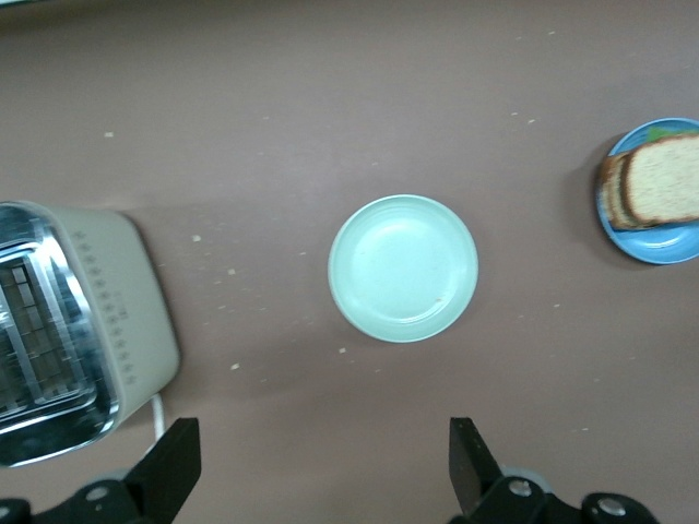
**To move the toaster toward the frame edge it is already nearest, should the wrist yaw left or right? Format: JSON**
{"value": "right"}

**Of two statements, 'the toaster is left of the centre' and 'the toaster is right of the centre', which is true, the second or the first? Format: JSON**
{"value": "the first"}

